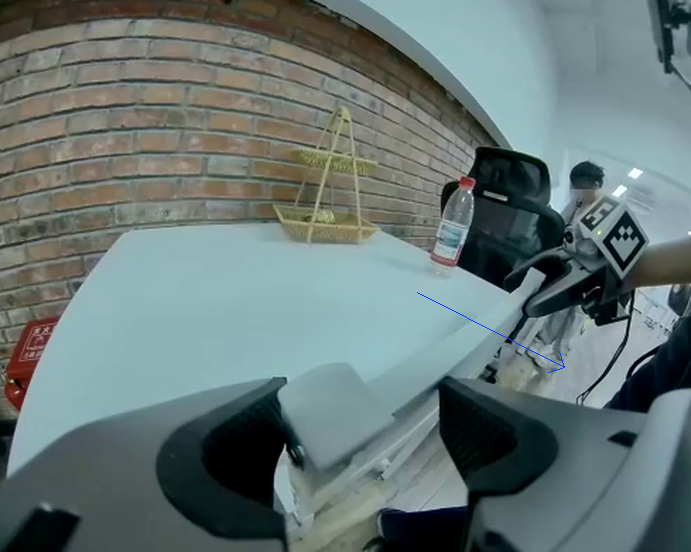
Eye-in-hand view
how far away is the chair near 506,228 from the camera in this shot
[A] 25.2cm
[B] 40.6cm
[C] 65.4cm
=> [C]
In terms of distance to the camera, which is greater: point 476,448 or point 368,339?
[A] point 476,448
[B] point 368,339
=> [B]
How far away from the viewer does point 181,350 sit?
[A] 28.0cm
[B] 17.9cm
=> [B]
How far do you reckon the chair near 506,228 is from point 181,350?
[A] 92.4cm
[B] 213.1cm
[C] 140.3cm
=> [A]
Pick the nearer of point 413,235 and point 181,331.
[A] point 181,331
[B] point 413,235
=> [A]
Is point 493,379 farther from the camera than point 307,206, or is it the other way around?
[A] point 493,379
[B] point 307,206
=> [A]
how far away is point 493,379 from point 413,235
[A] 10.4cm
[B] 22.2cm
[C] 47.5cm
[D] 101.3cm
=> [D]
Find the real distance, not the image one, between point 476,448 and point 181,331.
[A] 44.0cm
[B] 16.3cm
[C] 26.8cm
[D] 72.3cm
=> [C]
